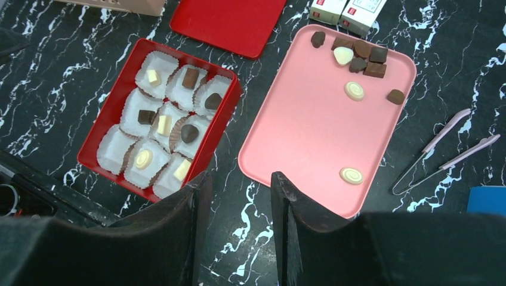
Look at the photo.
Input: Bucketing x into two bins where bin 0 is the right half, which does the part of the red box seen at (110, 115) fall in, column 1 or column 0?
Output: column 1
Input: In a left-right flipped copy of this image, is the dark brown chocolate seen at (190, 78) to the right or left of the gripper?
Output: right
Input: Using clock directions with 12 straight ahead, is the red box seen at (110, 115) nearer 9 o'clock or 3 o'clock for someone behind the camera facing the same way?
Output: 9 o'clock
